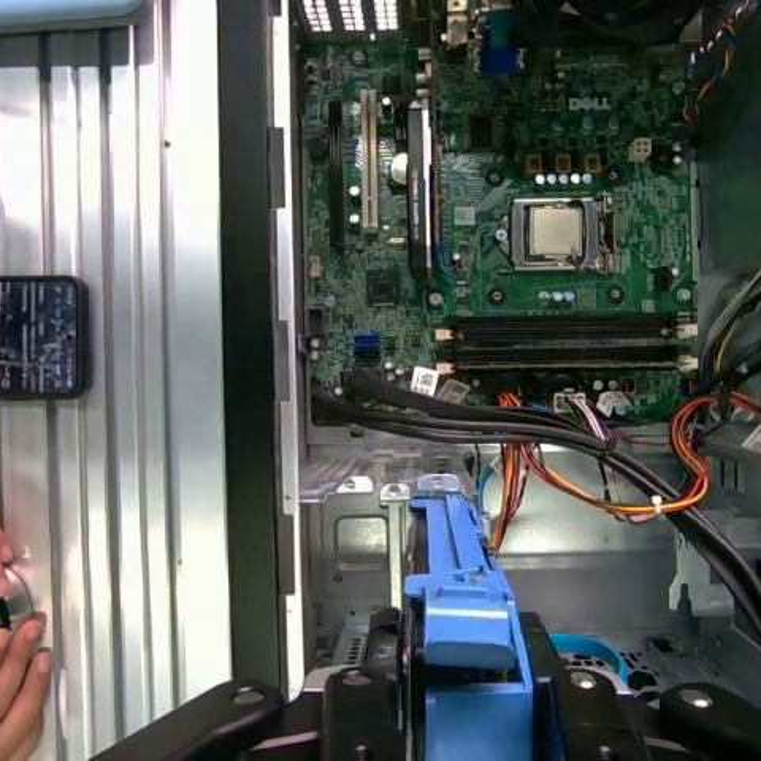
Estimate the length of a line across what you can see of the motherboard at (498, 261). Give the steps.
Actual span ≈ 20.7 cm
Edges: (498, 56), (498, 390)
Apparent span = 390 - 56 = 334 px
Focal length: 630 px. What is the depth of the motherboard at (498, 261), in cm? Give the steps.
Distance = focal length * actual span / apparent span = 630 * 20.7 / 334 = 39.0 cm
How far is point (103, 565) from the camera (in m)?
0.415
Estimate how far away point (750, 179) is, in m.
0.340
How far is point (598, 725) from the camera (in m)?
0.094
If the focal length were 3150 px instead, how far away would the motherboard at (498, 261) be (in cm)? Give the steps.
Distance = focal length * actual span / apparent span = 3150 * 20.7 / 334 = 195.2 cm
